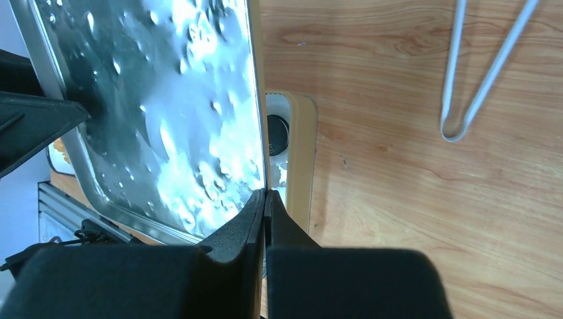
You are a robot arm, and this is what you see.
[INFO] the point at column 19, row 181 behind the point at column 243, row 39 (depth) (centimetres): 51
